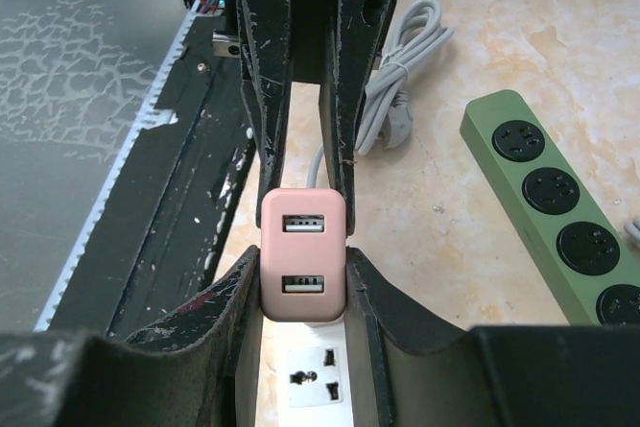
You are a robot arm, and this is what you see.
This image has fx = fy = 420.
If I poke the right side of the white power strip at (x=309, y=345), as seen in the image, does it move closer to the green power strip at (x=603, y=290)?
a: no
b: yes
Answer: a
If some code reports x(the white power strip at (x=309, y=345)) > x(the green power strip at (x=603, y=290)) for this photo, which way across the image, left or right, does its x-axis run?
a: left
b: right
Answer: a
